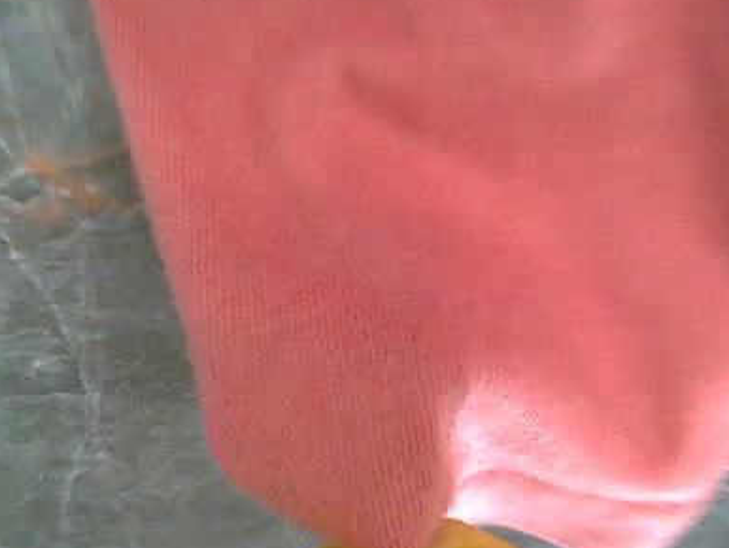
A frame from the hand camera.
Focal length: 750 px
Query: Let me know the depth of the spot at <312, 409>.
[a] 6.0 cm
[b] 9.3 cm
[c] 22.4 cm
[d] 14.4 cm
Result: [b] 9.3 cm
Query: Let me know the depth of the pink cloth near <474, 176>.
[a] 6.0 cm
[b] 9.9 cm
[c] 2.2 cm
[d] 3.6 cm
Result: [b] 9.9 cm
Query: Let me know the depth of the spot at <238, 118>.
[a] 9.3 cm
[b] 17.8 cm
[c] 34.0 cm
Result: [a] 9.3 cm
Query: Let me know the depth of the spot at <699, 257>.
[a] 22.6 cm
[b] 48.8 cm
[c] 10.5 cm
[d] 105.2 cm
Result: [c] 10.5 cm
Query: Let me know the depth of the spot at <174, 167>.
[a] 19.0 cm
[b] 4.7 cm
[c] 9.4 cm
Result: [c] 9.4 cm
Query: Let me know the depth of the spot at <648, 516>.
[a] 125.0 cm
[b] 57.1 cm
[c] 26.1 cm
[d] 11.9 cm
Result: [d] 11.9 cm
